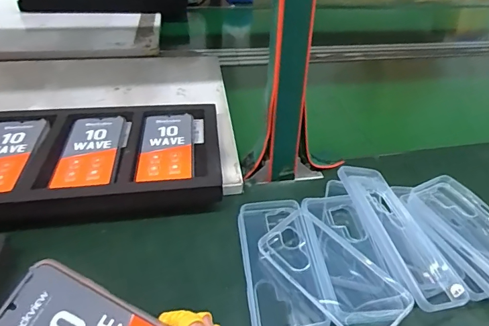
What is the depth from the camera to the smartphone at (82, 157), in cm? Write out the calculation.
Opposite edges: (49, 188), (124, 118)
Physical size parallel to the image plane ≈ 15.0 cm
Size in the image = sqrt((124 - 49)^2 + (188 - 118)^2) = 103 px
Focal length ≈ 400 px
Depth = focal length * physical size / size in the image = 400 * 15.0 / 103 = 58.3 cm
